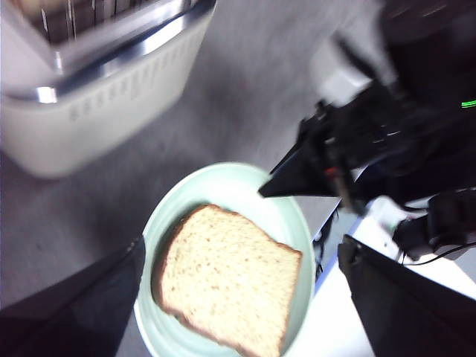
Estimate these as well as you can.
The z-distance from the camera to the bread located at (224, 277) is 27.6 cm.
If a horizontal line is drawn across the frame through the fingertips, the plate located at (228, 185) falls above it.
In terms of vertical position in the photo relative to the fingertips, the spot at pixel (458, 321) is further down.
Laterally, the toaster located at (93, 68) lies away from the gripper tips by 12.4 cm left.
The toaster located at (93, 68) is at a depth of 27.9 cm.
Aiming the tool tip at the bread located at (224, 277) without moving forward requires 1.6 cm left and 10.0 cm down.
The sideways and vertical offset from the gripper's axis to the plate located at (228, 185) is 1.5 cm left and 5.0 cm down.
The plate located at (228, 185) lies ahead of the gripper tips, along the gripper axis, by 19.2 cm.
